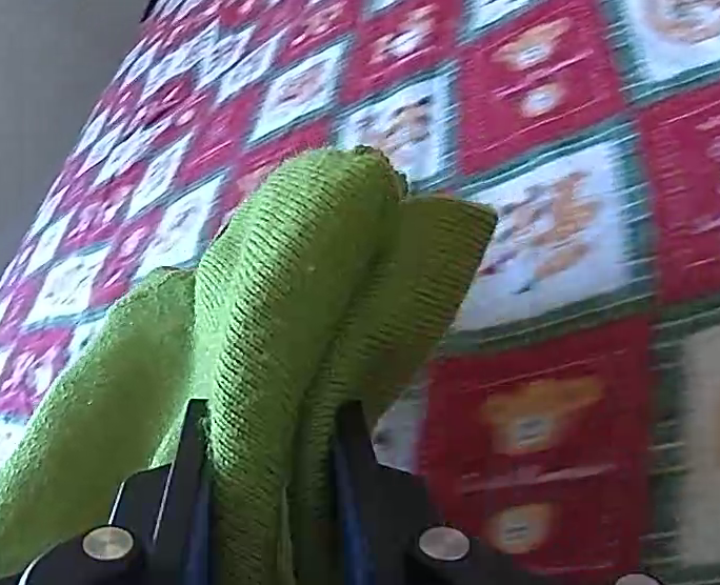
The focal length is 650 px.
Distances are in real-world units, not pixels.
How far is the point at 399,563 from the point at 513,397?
150 mm

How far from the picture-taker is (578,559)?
0.175 meters

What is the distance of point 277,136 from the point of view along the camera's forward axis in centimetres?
43.9

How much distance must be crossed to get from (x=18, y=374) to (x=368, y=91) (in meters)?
0.438

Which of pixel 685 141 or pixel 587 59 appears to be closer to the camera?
pixel 685 141

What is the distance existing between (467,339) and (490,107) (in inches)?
5.11

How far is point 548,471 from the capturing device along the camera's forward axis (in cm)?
19.7

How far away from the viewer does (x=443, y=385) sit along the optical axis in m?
0.246

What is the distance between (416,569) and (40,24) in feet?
7.095

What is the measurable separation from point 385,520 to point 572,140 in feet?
0.724

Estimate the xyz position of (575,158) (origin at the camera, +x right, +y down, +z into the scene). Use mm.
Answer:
(92, -55, 259)

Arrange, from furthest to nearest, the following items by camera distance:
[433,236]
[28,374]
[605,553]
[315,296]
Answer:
[28,374] > [605,553] > [433,236] > [315,296]

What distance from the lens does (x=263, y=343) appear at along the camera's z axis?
104 mm

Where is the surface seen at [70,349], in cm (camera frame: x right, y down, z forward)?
(-24.6, 5.2, 51.4)

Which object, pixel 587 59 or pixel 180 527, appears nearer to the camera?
pixel 180 527

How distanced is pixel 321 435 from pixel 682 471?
4.83 inches

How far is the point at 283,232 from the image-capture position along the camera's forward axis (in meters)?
0.115

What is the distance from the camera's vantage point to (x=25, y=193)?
1630 millimetres

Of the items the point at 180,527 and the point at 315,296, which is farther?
the point at 315,296

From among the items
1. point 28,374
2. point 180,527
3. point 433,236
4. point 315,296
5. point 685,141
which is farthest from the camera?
point 28,374

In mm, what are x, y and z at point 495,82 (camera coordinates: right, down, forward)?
(73, -107, 319)

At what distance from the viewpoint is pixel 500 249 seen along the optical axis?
0.864ft

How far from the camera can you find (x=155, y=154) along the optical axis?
62.2cm
